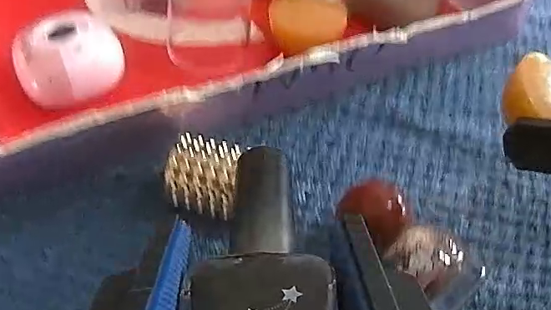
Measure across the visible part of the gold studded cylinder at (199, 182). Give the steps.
Physical size ~ 2.6 cm
Edges: (193, 212), (210, 138)
Size in the image = sqrt((210 - 193)**2 + (212 - 138)**2) = 76 px
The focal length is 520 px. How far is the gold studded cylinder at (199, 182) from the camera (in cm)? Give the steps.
Distance from the camera = focal length * physical size / size in the image = 520 * 2.6 / 76 = 17.8 cm
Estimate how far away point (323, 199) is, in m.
0.187
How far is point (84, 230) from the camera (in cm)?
16.9
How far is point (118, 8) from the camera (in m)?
0.262
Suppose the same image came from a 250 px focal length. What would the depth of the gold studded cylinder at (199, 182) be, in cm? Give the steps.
Distance from the camera = focal length * physical size / size in the image = 250 * 2.6 / 76 = 8.6 cm
